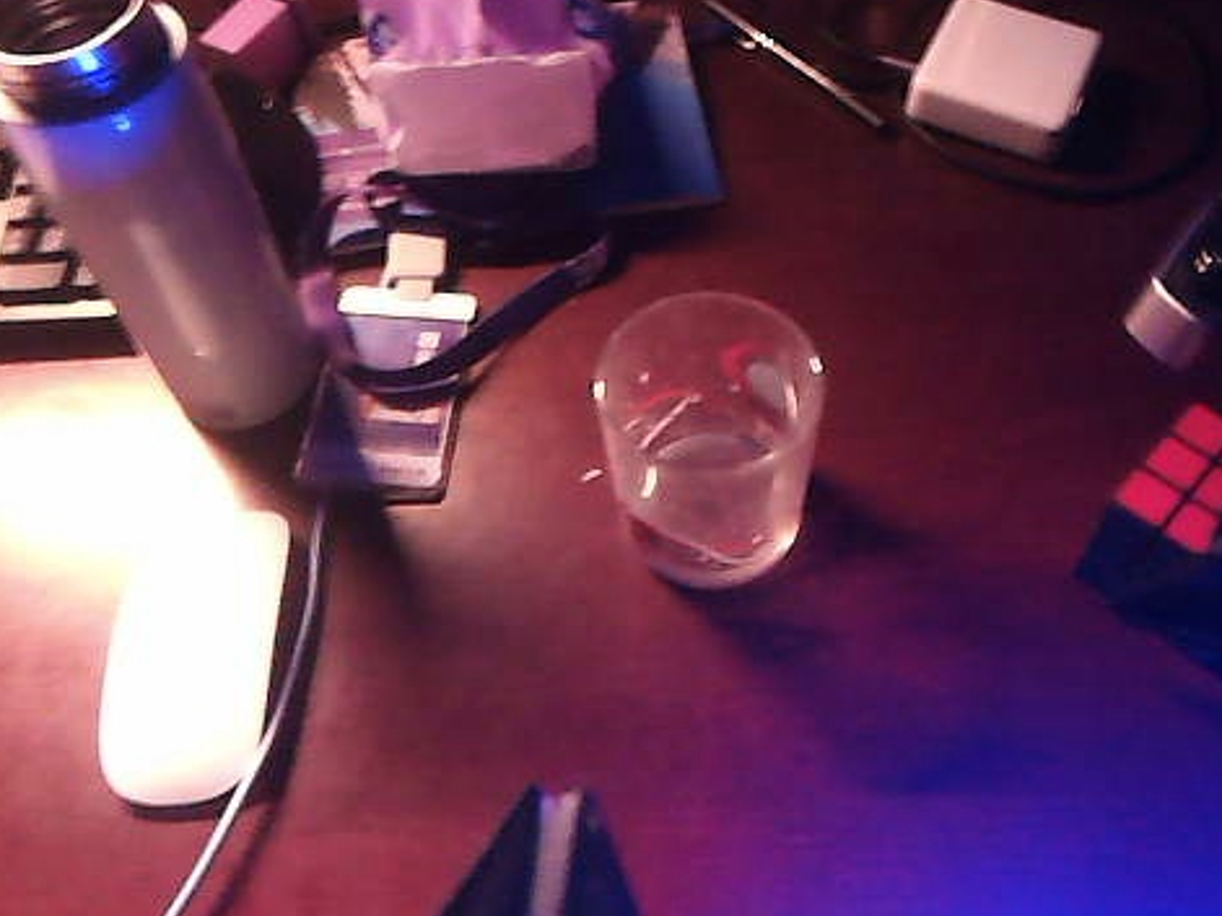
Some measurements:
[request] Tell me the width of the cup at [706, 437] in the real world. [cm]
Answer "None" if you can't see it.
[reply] 7.8 centimetres
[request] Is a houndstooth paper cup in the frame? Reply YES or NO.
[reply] NO
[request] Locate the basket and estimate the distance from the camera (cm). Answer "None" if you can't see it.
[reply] None
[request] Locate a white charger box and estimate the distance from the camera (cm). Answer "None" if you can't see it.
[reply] [1005, 71], 59.2 centimetres
